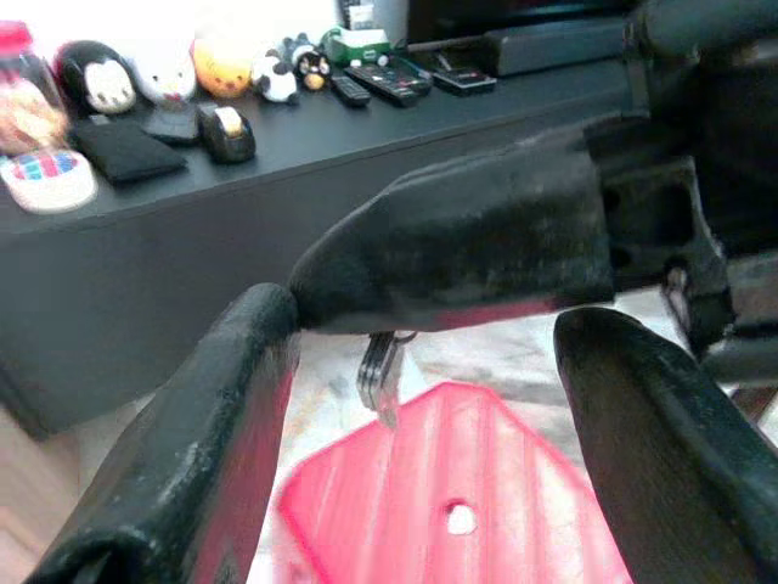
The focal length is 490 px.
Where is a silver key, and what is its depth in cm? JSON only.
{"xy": [378, 376], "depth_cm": 11.7}
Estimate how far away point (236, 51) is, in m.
0.887
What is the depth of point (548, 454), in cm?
51.6
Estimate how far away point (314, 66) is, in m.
0.958
